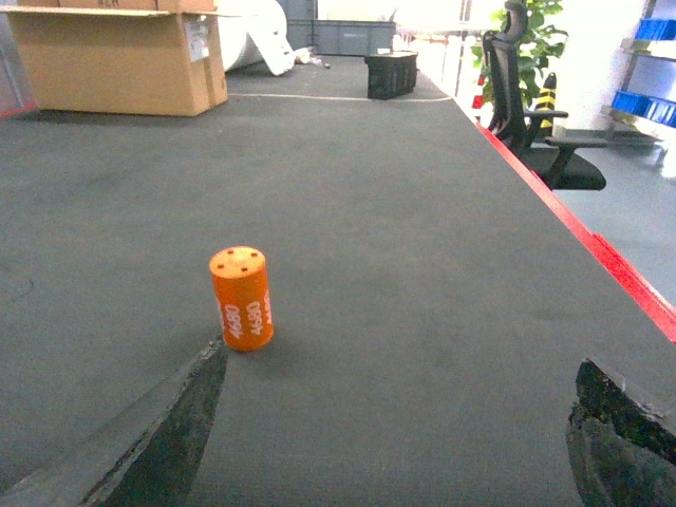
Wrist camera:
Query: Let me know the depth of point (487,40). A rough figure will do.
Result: around 74 inches
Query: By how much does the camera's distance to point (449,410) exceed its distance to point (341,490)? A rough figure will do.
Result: around 2 inches
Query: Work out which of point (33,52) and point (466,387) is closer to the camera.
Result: point (466,387)
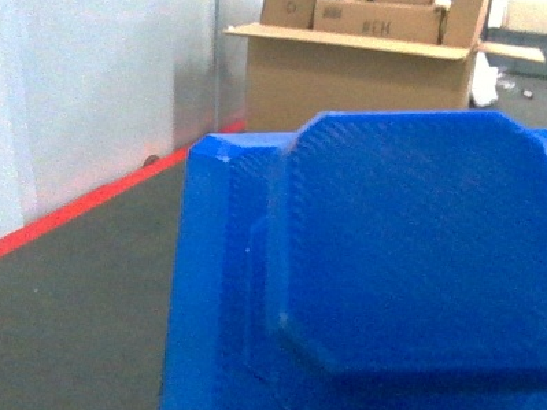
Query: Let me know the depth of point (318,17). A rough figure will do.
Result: around 46 inches
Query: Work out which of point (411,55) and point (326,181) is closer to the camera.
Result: point (326,181)
